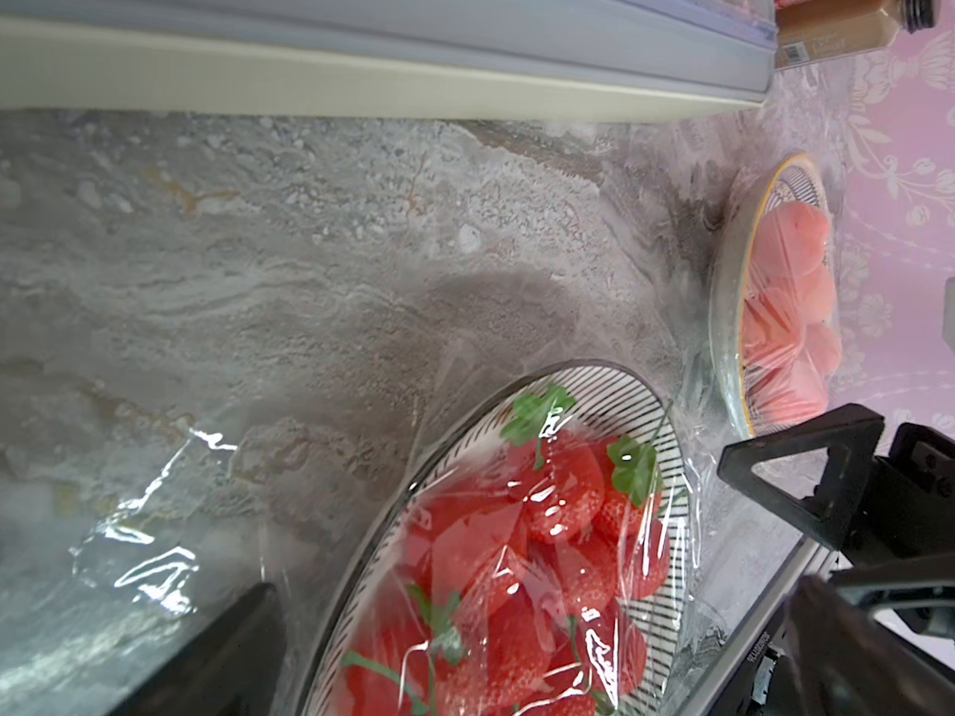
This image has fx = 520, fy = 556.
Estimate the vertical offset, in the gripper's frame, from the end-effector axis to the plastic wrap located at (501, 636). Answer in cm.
down: 7.4 cm

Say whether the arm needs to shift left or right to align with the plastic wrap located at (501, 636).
left

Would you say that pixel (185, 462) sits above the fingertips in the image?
yes

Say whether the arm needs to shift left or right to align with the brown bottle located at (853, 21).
right

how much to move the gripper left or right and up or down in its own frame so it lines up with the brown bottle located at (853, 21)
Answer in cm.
right: 20.6 cm, then up: 9.5 cm

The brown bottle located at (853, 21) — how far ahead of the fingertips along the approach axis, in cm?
approximately 31.8 cm

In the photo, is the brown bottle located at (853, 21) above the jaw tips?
yes

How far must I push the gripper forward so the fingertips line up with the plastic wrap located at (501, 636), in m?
approximately 0.042 m

